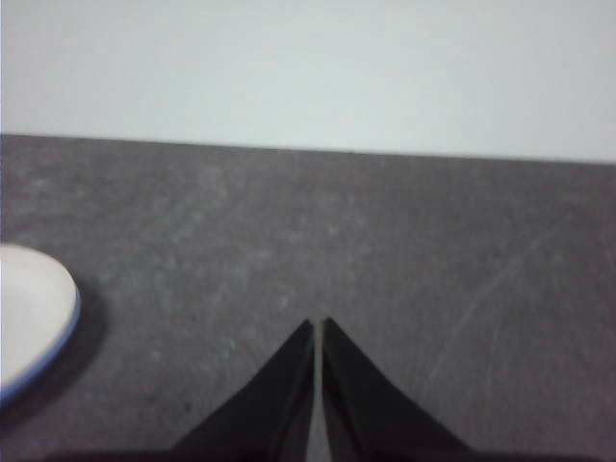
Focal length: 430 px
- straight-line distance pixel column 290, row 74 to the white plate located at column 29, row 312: 49.3 centimeters.
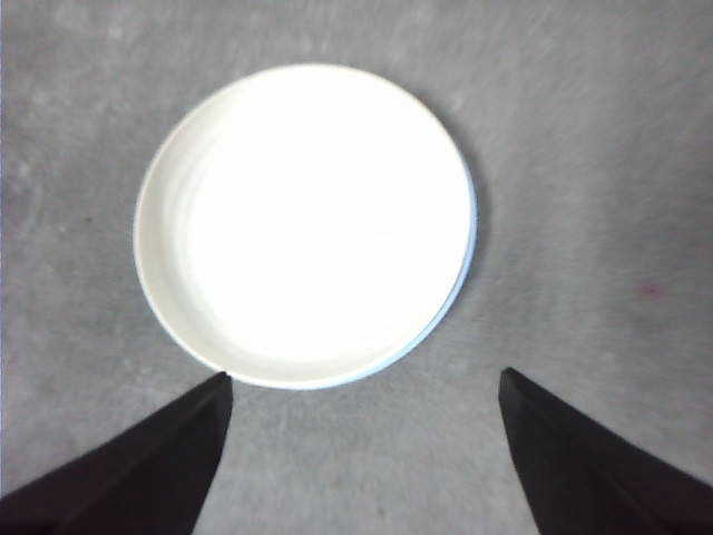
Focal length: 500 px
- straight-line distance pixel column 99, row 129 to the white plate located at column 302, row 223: 19.1 centimeters.
